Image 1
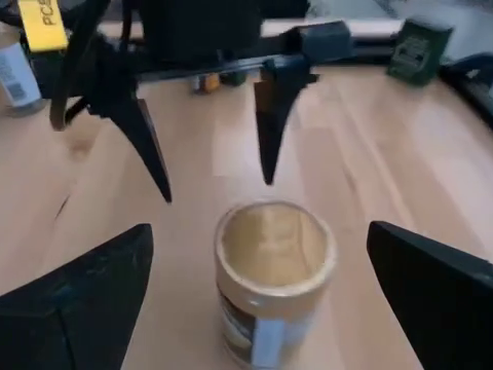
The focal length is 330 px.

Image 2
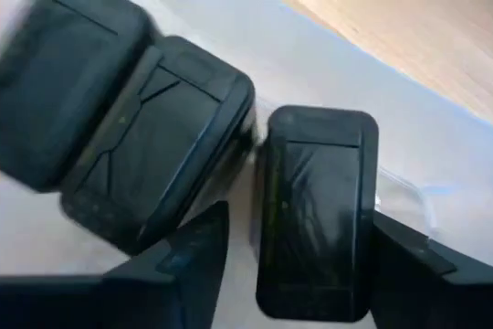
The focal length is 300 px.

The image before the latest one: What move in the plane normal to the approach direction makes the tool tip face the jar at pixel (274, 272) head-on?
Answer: I'd say 1.2 cm right and 3.4 cm down.
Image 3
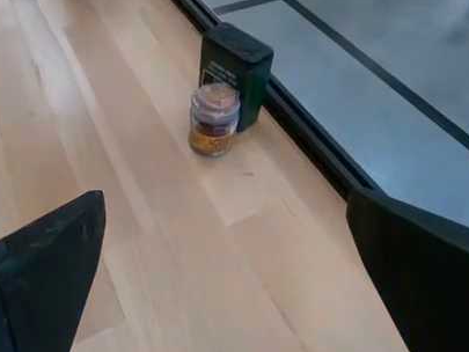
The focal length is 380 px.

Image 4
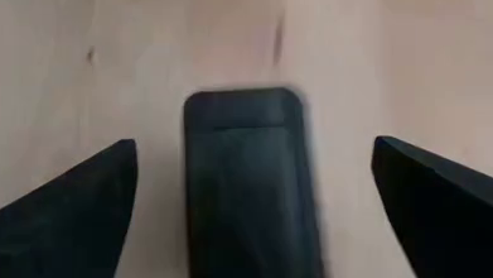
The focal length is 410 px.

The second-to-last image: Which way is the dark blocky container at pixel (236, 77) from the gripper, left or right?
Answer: That's right.
